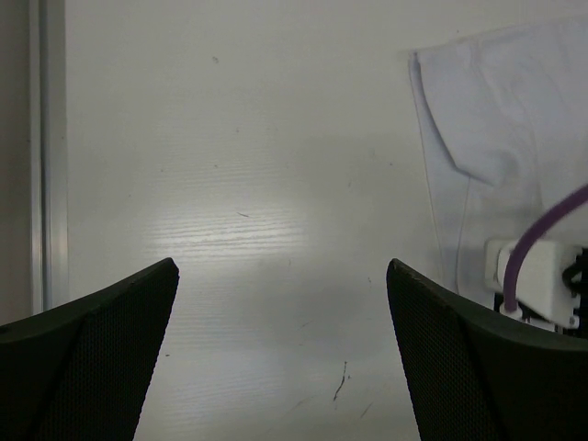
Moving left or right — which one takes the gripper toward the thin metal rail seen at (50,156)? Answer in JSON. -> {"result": "left"}
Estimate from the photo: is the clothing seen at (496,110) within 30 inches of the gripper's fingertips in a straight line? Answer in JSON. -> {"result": true}
